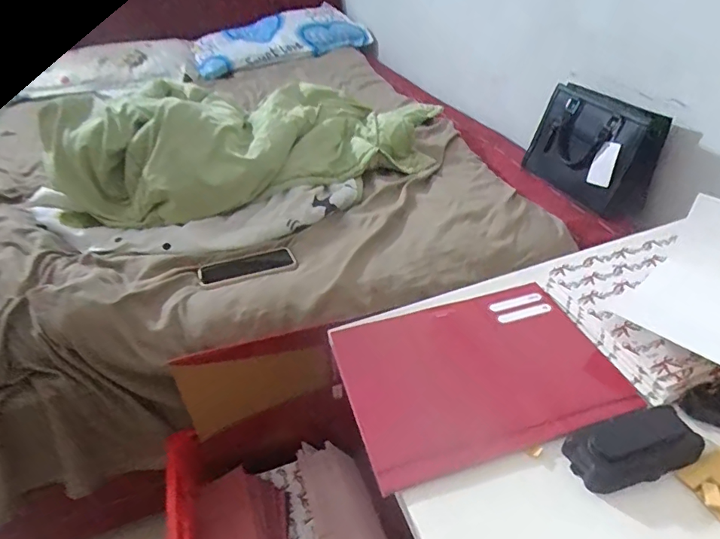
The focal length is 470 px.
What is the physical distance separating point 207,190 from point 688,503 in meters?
0.836

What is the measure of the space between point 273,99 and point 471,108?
64.6 centimetres

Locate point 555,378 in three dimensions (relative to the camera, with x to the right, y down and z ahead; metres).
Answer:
(0.208, 0.116, 0.503)

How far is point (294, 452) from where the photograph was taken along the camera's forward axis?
843 mm

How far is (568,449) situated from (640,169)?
0.697m

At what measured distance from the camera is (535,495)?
389 millimetres

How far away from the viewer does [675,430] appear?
0.397 m

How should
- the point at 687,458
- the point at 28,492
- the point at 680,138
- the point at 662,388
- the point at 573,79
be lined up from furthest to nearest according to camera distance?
1. the point at 573,79
2. the point at 680,138
3. the point at 28,492
4. the point at 662,388
5. the point at 687,458

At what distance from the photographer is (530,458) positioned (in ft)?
1.333

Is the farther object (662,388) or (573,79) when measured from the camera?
(573,79)

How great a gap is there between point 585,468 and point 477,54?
1.300 metres

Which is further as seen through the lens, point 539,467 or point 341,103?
point 341,103

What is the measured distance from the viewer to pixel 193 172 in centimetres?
90.9

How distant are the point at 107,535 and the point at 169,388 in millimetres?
366

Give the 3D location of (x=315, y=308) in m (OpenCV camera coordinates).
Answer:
(-0.069, 0.059, 0.724)

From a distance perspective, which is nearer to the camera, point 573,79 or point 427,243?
point 427,243

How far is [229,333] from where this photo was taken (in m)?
0.701

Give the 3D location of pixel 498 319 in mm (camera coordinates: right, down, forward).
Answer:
(158, 57, 538)

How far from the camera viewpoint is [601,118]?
36.40 inches

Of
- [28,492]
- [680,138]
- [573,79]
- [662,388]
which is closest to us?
[662,388]

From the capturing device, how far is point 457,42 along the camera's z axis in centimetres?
148.7

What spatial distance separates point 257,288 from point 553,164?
0.686 m

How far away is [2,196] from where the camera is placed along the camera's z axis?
45.04 inches
